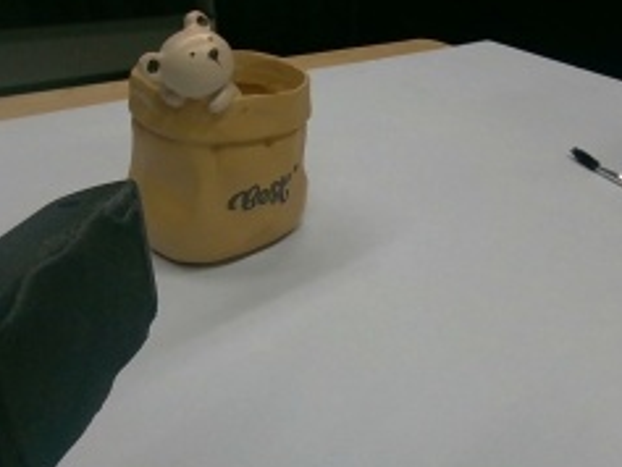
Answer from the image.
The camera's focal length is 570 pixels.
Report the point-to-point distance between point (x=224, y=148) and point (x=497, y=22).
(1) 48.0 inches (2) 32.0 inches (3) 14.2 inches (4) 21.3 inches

1

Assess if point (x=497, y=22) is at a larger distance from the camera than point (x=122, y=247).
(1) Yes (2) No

1

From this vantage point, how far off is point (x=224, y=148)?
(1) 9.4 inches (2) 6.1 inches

1

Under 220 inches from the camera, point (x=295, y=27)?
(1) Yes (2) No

1

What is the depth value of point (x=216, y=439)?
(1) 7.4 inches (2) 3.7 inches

1

